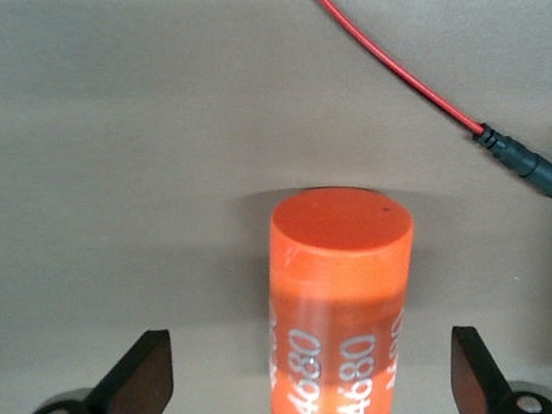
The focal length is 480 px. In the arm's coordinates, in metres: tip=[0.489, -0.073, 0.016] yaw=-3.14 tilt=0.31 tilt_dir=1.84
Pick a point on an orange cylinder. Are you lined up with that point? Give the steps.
Orange cylinder: at (342, 315)
Going straight down, the gripper lands at: (314, 339)
Gap right in the image: about 0.009 m
Gap up in the image: about 0.023 m
Image right, in the arm's axes = (cos(yaw), sin(yaw)) = (cos(-3.14), sin(-3.14)) = (-1.000, -0.002)
Image up, in the arm's axes = (-sin(yaw), cos(yaw)) = (0.002, -1.000)
Move = gap right * image right + gap up * image up = 0.009 * (-1.000, -0.002) + 0.023 * (0.002, -1.000) = (-0.009, -0.023) m
New position = tip + move = (0.489, -0.073) + (-0.009, -0.023) = (0.480, -0.096) m
Length of the move = sqrt((-0.009)^2 + (-0.023)^2) = 0.025 m
Lined up (within 0.02 m)? 0.025 >= 0.02, so no
